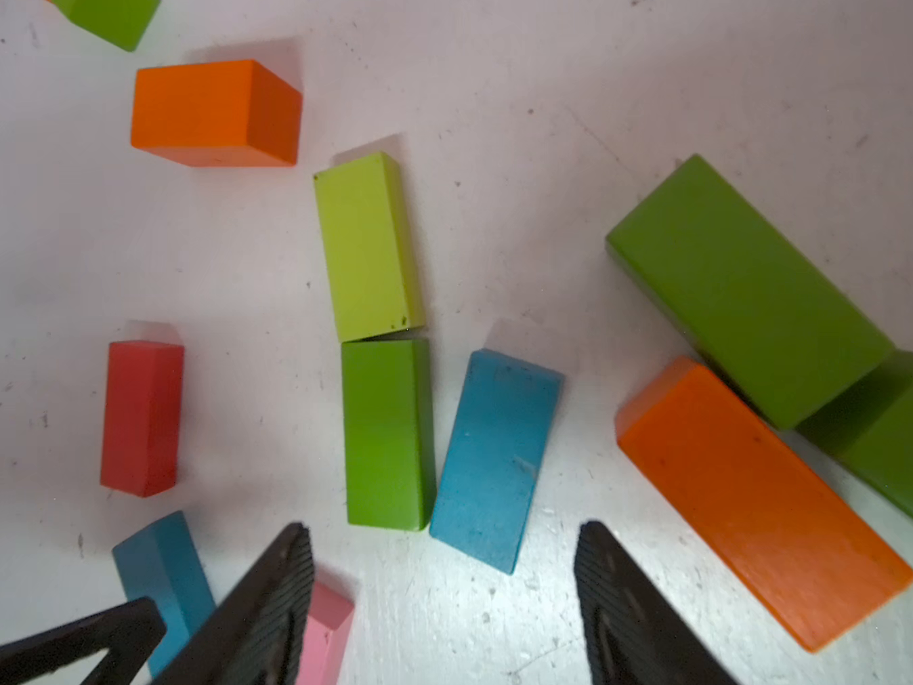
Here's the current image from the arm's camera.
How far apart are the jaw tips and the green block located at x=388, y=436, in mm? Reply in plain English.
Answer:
Looks like 66 mm.
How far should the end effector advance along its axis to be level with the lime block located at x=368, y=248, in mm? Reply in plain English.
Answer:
About 87 mm along the axis.
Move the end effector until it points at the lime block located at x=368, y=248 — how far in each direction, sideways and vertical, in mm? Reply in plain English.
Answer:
Adjust 30 mm to the left and 27 mm up.
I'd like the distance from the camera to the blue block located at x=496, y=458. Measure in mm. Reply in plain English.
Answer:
Roughly 147 mm from the viewpoint.
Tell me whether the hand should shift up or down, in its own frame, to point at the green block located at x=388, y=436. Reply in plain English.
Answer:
In the gripper frame, the vertical direction toward the green block located at x=388, y=436 is down.
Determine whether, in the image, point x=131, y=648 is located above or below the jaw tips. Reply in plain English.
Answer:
Point x=131, y=648 appears below the jaw tips in the image.
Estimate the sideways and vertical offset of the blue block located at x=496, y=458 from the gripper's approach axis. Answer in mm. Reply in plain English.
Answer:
In gripper coordinates, pointing the fingers straight at the blue block located at x=496, y=458 calls for a shift of 14 mm to the right and 23 mm down.
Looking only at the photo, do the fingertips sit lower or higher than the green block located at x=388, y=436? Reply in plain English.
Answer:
The fingertips are lower in the photo.
